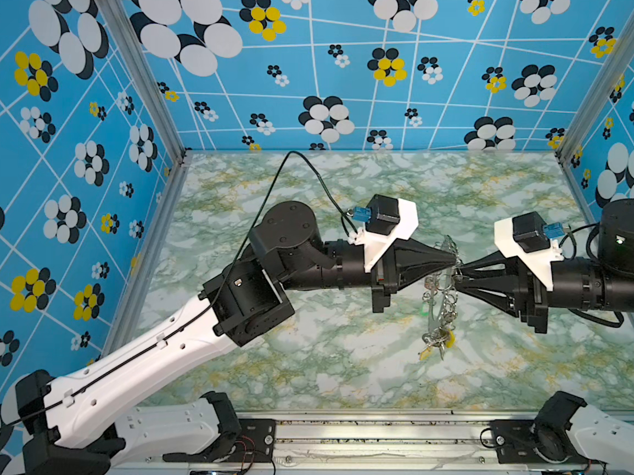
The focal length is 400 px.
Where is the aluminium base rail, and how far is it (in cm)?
(323, 459), 73.3 cm
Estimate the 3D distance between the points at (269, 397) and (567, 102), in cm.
104.7
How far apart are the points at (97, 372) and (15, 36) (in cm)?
58.6
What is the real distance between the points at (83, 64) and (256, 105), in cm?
41.8
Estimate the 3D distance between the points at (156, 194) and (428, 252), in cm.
94.2
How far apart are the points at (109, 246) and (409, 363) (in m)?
0.715
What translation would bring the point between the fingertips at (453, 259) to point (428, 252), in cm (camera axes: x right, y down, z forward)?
-3.2, -1.0, -1.2
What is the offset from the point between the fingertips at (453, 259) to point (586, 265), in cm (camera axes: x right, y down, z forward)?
13.6, 0.1, -3.5
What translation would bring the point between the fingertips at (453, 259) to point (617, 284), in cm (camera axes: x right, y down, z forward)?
15.8, 1.7, -5.4
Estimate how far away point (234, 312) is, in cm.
43.5
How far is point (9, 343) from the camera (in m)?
0.661
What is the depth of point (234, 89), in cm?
108.9
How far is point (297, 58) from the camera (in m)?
1.031
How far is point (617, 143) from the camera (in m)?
1.030
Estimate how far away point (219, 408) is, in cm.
65.9
